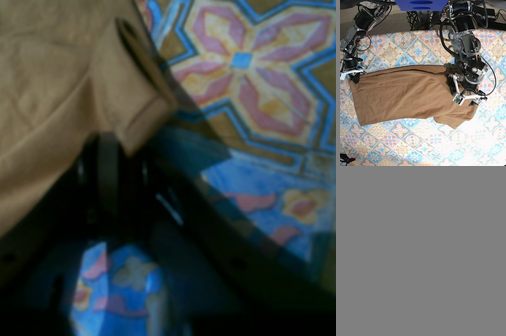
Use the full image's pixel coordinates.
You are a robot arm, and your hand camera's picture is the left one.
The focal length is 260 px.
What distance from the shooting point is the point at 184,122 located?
0.13 m

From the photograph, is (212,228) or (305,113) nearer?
(212,228)

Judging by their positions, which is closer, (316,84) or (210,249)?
(210,249)

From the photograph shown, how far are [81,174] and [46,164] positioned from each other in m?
0.05

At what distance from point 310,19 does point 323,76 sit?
3.1 centimetres

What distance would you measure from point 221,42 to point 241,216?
0.09 meters

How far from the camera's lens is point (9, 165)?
0.403 ft

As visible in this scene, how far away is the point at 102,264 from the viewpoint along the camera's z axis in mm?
113

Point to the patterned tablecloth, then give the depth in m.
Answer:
(267, 92), 0.128 m

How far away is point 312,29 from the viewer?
0.13 meters

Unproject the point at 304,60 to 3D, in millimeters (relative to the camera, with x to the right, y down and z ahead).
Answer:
(61, -49, 129)

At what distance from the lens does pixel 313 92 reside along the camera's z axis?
0.12m

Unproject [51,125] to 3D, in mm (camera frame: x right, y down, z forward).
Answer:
(-61, -22, 126)

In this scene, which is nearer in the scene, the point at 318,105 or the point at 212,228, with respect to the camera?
the point at 212,228

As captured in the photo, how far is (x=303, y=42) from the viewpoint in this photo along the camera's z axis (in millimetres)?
132

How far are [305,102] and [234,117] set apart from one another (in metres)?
0.03

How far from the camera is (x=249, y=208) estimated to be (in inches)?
4.55

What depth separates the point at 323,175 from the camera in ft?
0.38
